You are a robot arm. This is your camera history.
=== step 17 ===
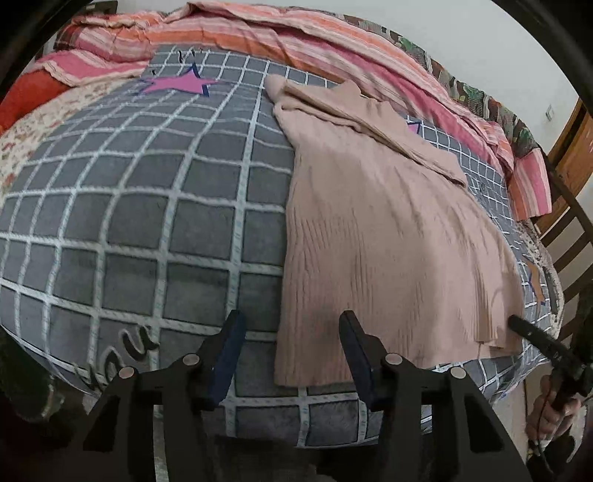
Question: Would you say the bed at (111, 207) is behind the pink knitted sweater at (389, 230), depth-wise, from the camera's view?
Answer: no

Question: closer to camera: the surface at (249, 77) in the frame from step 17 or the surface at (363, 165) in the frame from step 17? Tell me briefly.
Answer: Closer: the surface at (363, 165) in the frame from step 17

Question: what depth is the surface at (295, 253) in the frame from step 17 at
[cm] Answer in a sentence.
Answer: It's about 13.2 cm away.

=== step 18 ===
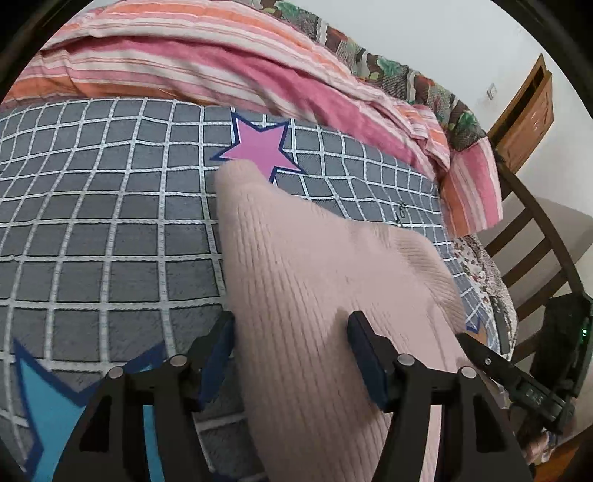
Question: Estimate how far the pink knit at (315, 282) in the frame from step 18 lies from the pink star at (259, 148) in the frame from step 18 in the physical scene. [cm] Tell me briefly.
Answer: Roughly 22.1 cm.

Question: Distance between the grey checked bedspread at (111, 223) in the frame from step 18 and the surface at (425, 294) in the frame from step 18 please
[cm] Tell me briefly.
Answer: ~27.2 cm

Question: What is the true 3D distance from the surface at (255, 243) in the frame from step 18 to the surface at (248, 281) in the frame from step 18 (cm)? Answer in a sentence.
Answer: That's roughly 2.6 cm.

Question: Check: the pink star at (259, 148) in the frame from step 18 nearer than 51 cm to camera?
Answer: yes

